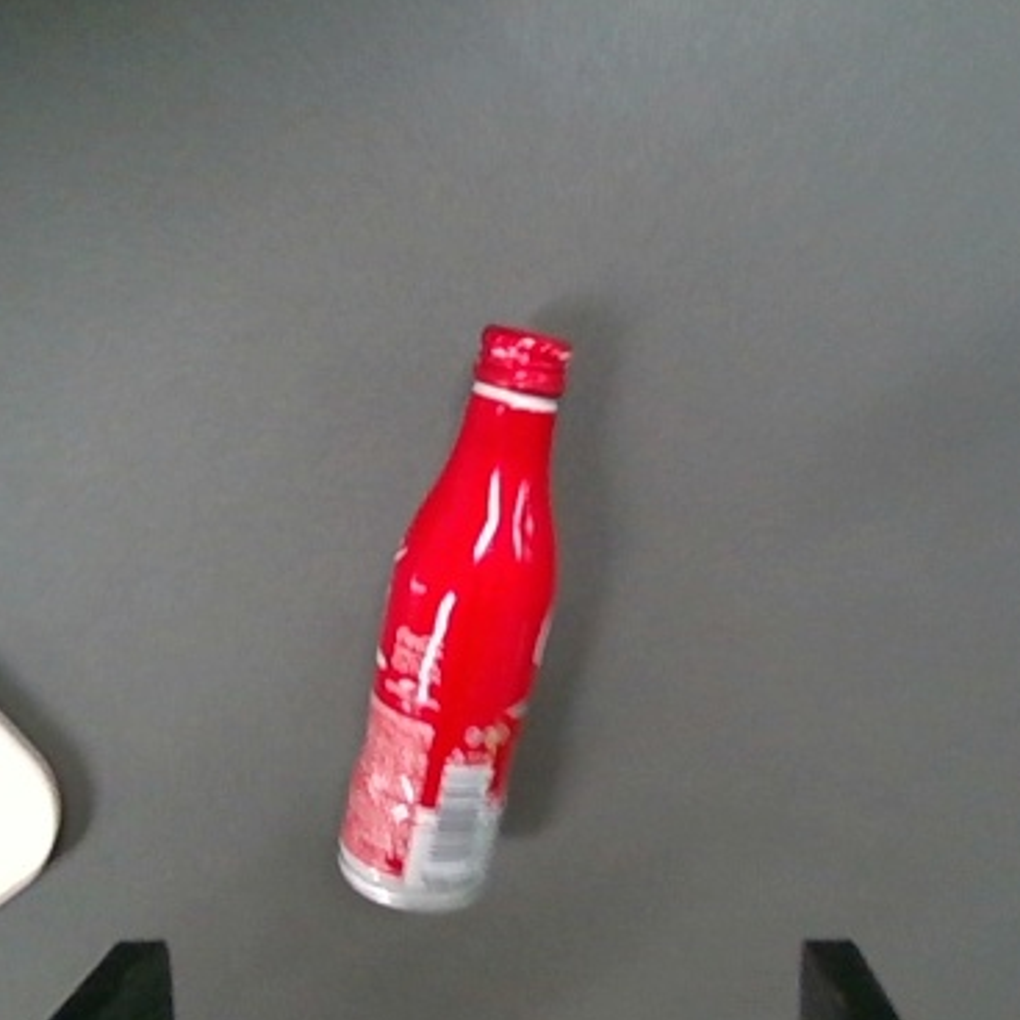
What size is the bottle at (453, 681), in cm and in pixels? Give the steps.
True size ≈ 17.7 cm
Endpoints: (409, 907), (523, 330)
Size in pixels = √((523 - 409)² + (907 - 330)²) = 588 px
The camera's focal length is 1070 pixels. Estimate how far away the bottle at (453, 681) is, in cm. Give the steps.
Depth = focal length × true size / size in pixels = 1070 × 17.7 / 588 = 32.2 cm
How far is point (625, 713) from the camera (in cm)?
37.2
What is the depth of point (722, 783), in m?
0.378
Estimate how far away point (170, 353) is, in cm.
34.6
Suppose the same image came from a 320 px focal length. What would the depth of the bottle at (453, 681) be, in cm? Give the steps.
Depth = focal length × true size / size in pixels = 320 × 17.7 / 588 = 9.6 cm
